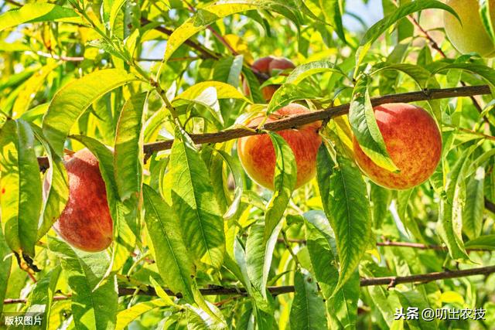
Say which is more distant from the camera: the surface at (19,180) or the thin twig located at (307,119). The thin twig located at (307,119)
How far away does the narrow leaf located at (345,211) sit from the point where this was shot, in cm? 65.9cm
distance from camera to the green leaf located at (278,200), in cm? 64.4cm
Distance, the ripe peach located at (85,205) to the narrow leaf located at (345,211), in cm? 20.0cm
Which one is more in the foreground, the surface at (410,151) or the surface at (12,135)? The surface at (12,135)
